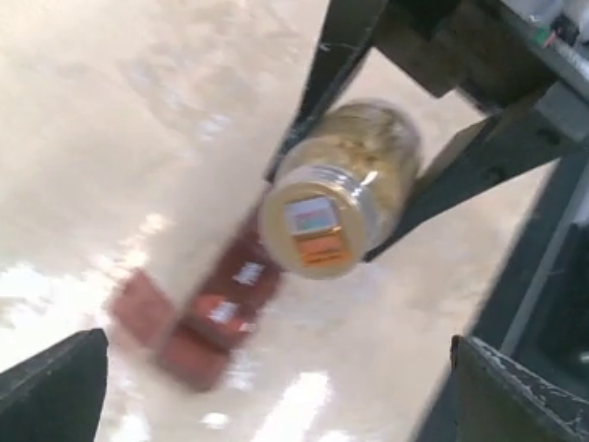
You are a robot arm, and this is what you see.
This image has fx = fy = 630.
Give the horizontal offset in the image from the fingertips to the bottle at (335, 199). It comes to 17 mm right.
